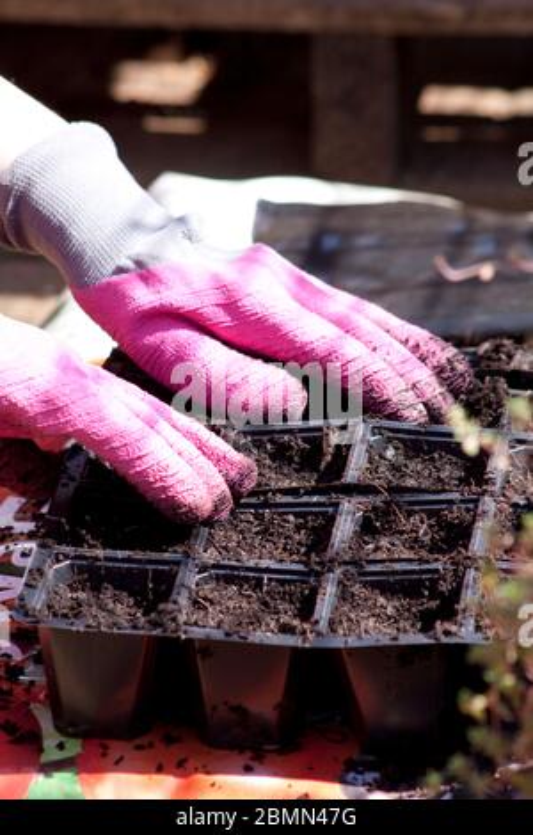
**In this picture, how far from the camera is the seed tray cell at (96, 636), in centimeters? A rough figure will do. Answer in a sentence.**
From the lens, the seed tray cell at (96, 636) is about 87 cm away.

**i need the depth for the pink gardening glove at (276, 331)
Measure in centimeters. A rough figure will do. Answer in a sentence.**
In camera coordinates, the pink gardening glove at (276, 331) has a depth of 102 cm.

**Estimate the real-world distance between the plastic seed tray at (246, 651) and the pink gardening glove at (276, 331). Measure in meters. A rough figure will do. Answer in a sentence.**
Measured point to point, the plastic seed tray at (246, 651) and the pink gardening glove at (276, 331) are 0.20 m apart.

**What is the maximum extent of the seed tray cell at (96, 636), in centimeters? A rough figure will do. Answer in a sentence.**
The estimated length of the seed tray cell at (96, 636) is 7 cm.

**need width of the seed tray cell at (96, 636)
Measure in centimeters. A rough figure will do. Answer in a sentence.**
The real width of the seed tray cell at (96, 636) is roughly 4 cm.

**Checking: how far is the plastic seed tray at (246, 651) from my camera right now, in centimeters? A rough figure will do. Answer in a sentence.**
The depth of the plastic seed tray at (246, 651) is 87 cm.

